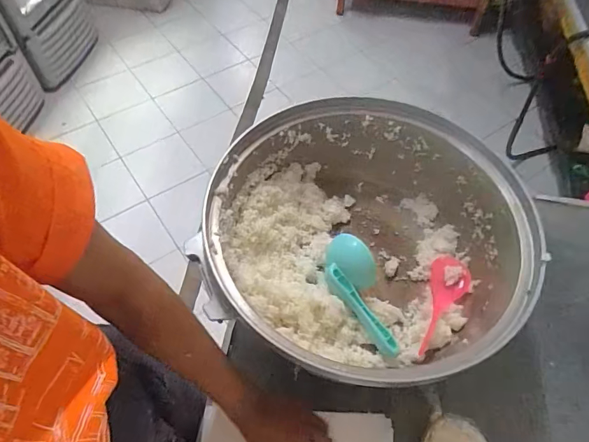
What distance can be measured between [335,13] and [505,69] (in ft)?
3.58

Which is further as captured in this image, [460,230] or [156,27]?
[156,27]

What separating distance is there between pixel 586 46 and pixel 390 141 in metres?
0.94

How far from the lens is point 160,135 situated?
6.971 ft

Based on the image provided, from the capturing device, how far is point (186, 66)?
2.31 metres

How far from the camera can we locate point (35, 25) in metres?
1.85

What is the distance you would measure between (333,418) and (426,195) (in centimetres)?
43.6

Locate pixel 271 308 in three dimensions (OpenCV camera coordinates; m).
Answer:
(-0.034, 0.131, 0.618)

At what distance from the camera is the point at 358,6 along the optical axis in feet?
8.65

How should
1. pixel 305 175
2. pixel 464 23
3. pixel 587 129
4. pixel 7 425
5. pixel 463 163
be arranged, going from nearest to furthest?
1. pixel 7 425
2. pixel 463 163
3. pixel 305 175
4. pixel 587 129
5. pixel 464 23

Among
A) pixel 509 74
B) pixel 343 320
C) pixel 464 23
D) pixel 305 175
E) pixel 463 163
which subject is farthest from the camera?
pixel 464 23

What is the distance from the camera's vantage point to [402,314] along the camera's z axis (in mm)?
685

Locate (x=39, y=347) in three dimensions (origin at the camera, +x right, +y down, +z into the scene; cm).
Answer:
(-19.0, 9.4, 30.9)

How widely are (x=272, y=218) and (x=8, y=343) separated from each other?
1.530 feet

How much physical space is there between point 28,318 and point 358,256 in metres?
0.48

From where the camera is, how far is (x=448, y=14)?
7.957 ft

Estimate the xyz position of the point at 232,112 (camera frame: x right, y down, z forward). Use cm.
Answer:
(-32.7, -57.1, 218.0)

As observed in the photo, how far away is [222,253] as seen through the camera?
0.57 m

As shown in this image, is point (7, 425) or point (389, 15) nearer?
point (7, 425)

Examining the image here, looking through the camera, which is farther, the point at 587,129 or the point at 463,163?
the point at 587,129

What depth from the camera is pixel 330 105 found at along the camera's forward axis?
71.8cm

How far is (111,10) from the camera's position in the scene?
233.9 cm

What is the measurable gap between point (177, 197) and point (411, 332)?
1.42 meters
